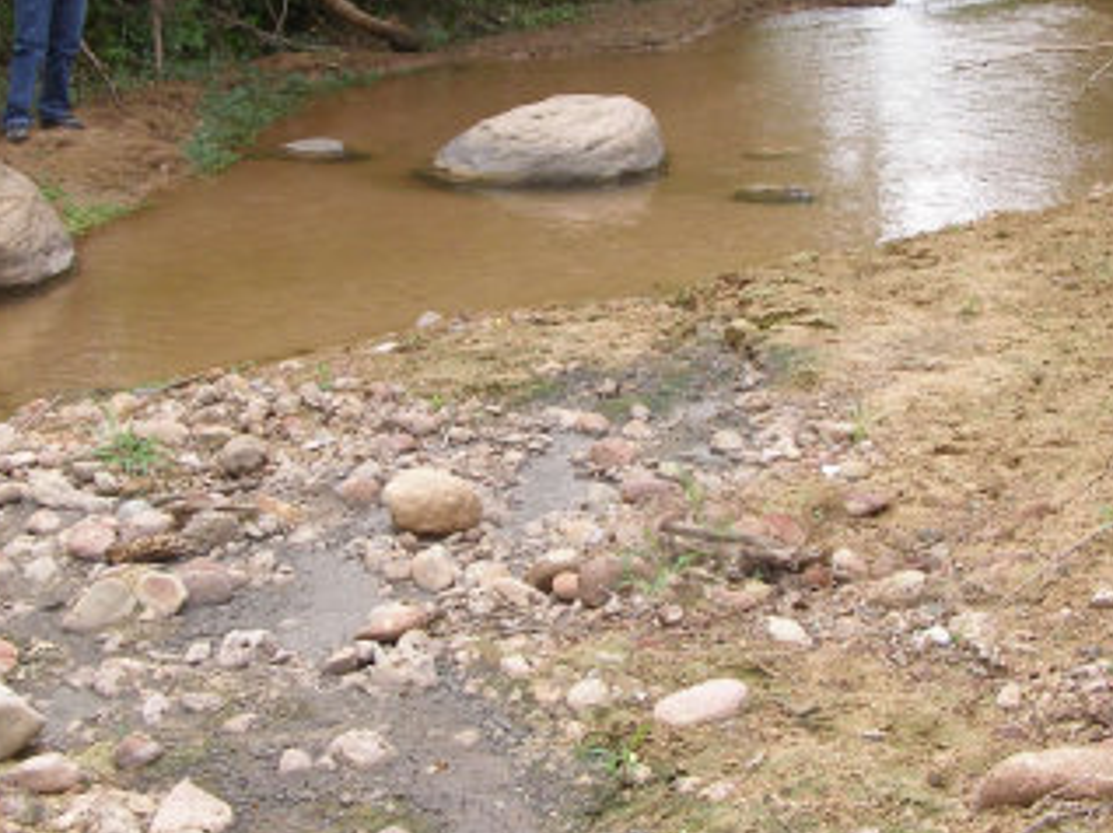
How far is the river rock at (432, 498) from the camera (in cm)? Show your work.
Edges: (381, 502), (482, 502)
Actual size ~ 24.9 cm
Apparent size = 482 - 381 = 101 px
Focal length ~ 1820 px
Depth = focal length * actual size / apparent size = 1820 * 24.9 / 101 = 448.7 cm
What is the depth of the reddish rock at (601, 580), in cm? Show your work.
Edges: (601, 554), (601, 605)
Actual size ~ 11.3 cm
Apparent size = 605 - 554 = 51 px
Depth = focal length * actual size / apparent size = 1820 * 11.3 / 51 = 403.3 cm
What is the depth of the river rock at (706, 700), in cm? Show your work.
Edges: (651, 715), (749, 690)
Actual size ~ 19.2 cm
Apparent size = sqrt((749 - 651)**2 + (715 - 690)**2) = 101 px
Depth = focal length * actual size / apparent size = 1820 * 19.2 / 101 = 346.0 cm
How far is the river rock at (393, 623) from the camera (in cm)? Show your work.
Edges: (355, 636), (433, 610)
Actual size ~ 17.7 cm
Apparent size = sqrt((433 - 355)**2 + (636 - 610)**2) = 82 px
Depth = focal length * actual size / apparent size = 1820 * 17.7 / 82 = 392.9 cm
